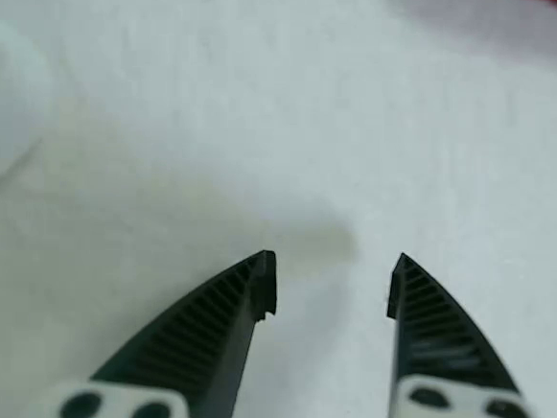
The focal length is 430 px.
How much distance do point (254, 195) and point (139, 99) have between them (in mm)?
47

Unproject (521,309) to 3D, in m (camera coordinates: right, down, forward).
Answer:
(0.085, 0.035, 0.149)

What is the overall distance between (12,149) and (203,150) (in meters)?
0.056

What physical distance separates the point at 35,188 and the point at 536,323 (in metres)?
0.171

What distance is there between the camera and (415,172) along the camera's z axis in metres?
0.146

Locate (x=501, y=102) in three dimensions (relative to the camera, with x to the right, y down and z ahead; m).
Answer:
(0.078, -0.037, 0.148)

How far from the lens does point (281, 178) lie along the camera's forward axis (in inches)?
5.57

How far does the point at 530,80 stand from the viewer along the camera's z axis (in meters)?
0.149

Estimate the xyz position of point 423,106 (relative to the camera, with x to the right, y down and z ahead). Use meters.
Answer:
(0.050, -0.035, 0.146)

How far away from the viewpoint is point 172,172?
0.138 metres

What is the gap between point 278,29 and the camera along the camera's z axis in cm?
14.1

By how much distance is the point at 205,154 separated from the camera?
5.49 inches

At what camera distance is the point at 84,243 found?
136mm

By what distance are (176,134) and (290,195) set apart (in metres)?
0.041

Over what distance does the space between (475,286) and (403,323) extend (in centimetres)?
6.1

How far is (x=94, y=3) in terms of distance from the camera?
5.36 inches

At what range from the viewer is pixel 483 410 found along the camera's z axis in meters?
0.073

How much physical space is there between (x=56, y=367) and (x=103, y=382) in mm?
70
